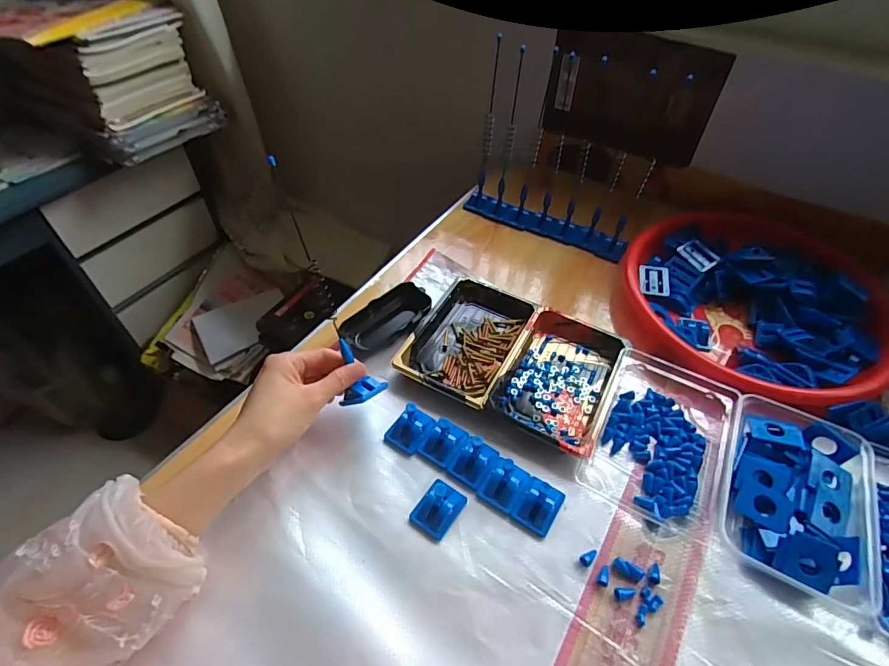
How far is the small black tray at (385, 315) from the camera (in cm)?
53.9
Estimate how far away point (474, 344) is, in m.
0.525
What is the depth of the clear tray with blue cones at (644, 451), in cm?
45.3
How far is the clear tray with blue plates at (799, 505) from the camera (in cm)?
41.0
